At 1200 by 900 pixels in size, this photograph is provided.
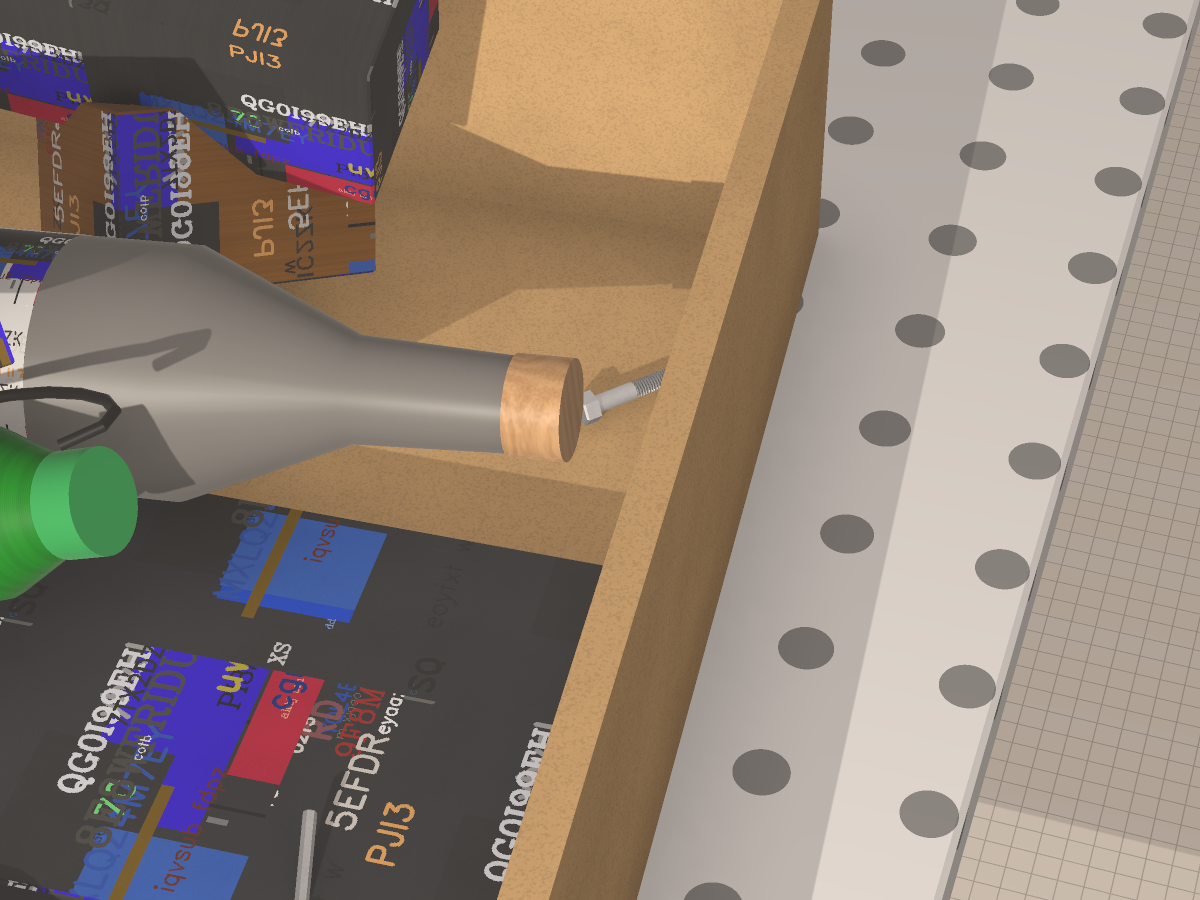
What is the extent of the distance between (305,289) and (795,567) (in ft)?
0.673

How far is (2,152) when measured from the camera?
95.9 centimetres

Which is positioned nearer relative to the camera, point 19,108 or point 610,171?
point 19,108

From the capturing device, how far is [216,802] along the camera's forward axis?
723 mm

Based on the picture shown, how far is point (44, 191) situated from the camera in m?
0.866

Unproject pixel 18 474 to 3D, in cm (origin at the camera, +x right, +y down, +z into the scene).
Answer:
(-15.7, 0.7, 71.5)

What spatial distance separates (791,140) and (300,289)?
0.632ft

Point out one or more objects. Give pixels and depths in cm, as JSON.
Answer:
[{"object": "bolt", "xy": [618, 396], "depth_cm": 85.6}]

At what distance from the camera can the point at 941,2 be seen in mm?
1023

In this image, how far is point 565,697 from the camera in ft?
2.048

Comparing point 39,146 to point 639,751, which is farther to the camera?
point 39,146

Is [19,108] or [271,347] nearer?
[271,347]

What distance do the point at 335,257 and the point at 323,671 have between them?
165 millimetres

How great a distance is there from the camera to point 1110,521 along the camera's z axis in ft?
5.762

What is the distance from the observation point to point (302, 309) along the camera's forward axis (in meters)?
0.765

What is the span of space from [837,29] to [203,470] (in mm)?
364

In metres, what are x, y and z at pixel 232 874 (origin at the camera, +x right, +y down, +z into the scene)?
(-0.098, 0.113, 0.706)

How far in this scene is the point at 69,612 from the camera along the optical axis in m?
0.773
